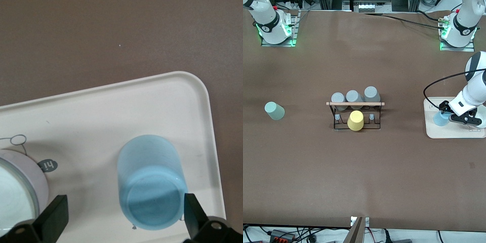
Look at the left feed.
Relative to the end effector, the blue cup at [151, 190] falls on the right.
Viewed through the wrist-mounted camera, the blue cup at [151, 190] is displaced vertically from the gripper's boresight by 1.2 centimetres up.
